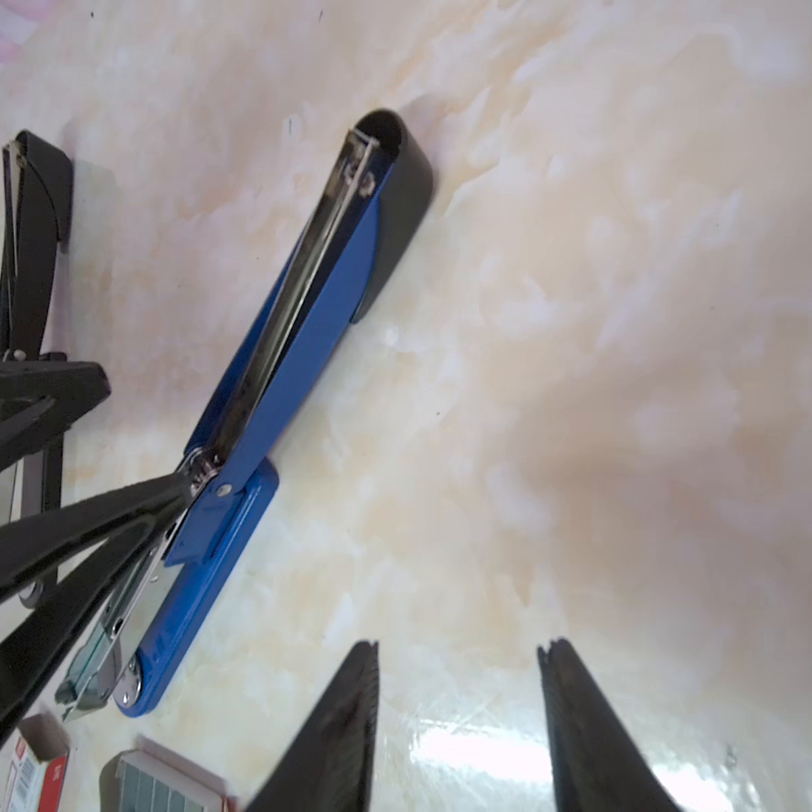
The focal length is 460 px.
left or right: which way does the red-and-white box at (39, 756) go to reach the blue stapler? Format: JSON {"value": "right"}
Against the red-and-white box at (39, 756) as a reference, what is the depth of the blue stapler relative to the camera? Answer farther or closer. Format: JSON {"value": "closer"}
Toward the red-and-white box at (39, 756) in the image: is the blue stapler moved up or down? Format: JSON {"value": "down"}
